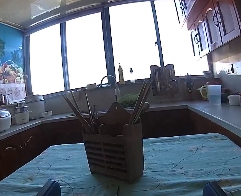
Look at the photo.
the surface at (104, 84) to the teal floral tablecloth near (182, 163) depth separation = 192 cm
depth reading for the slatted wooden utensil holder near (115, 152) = 35 cm
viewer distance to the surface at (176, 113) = 141 cm
